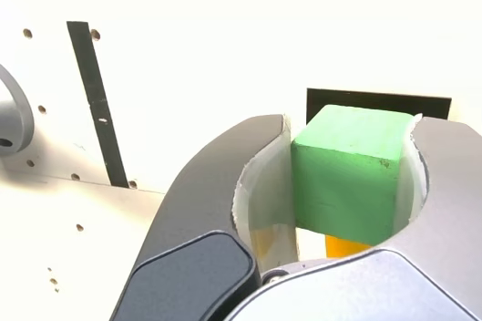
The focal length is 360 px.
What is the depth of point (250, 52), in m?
0.252
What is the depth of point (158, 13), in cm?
25.4
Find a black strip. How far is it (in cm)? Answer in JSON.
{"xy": [79, 33], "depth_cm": 27.6}
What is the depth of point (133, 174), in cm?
32.8
